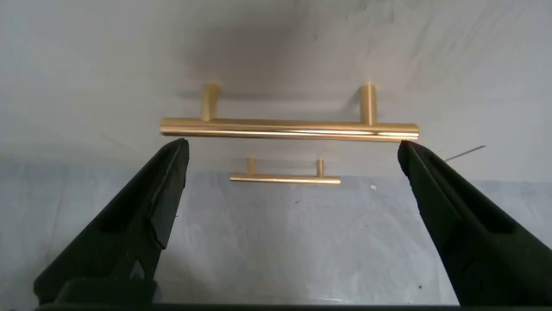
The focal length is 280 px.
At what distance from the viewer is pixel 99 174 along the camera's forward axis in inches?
23.10

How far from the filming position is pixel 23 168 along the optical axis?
1.990 feet

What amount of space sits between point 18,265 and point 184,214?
35.0 centimetres

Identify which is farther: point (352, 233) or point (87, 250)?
point (352, 233)

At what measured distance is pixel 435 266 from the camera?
0.512 metres

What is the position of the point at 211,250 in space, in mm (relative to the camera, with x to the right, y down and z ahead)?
(-120, 183, 543)

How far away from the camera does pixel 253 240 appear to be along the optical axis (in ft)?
1.777

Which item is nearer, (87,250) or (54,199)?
(87,250)

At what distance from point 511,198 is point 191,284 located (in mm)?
629

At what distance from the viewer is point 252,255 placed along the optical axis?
0.536 metres

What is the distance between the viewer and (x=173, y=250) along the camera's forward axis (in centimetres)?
54.8

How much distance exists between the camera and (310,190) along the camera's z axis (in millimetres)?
556

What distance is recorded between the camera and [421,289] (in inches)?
19.81

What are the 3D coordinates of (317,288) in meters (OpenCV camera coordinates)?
(0.080, 0.246, 0.516)

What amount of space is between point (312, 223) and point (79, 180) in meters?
0.495

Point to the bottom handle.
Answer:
(285, 180)

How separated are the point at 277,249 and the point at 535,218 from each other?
48.2cm
